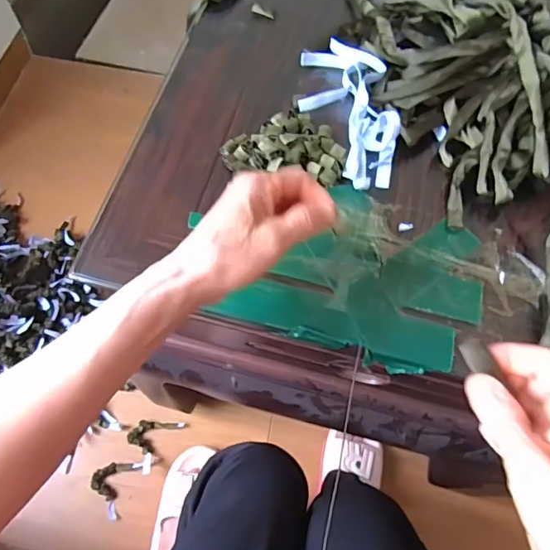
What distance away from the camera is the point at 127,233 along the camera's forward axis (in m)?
0.44

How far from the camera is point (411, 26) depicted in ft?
1.77

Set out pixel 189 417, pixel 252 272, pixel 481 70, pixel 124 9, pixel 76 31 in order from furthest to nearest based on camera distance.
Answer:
pixel 76 31 > pixel 124 9 > pixel 189 417 > pixel 481 70 > pixel 252 272

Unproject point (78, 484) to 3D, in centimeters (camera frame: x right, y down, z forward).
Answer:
(-36.6, 38.9, 87.9)

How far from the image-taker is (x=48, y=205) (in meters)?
1.13

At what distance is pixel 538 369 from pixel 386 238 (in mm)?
191

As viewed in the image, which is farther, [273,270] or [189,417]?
[189,417]

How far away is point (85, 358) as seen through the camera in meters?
0.27

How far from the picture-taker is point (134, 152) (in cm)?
47.4

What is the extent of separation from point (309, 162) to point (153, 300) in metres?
0.25

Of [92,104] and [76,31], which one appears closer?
[92,104]

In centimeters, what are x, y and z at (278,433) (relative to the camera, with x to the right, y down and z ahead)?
(0.7, 30.9, 93.4)

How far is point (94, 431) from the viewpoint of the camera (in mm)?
910

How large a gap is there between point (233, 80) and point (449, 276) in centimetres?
31.3

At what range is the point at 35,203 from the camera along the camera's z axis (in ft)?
3.69

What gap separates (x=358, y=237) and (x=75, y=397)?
0.28 meters

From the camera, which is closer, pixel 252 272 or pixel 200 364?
pixel 252 272

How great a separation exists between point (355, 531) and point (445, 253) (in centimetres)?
28.1

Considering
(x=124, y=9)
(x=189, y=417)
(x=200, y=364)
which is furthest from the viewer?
(x=124, y=9)

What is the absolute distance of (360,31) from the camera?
554 mm

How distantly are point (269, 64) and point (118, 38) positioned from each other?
3.656 feet

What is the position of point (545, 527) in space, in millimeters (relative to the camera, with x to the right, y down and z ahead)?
(135, 126, 244)

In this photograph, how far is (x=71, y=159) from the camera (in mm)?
1148
